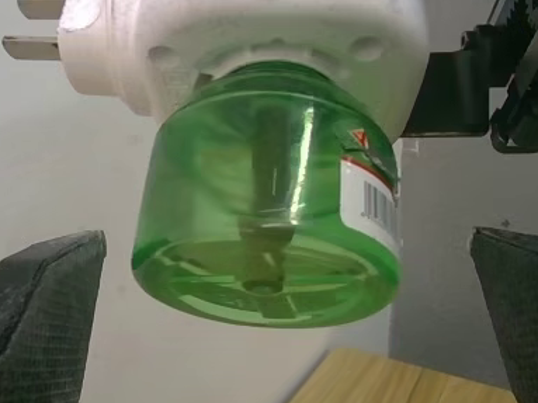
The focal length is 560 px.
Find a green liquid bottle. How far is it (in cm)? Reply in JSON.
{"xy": [266, 228], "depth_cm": 7.8}
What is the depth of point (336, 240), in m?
0.078
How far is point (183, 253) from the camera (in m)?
0.082
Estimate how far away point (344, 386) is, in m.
0.488
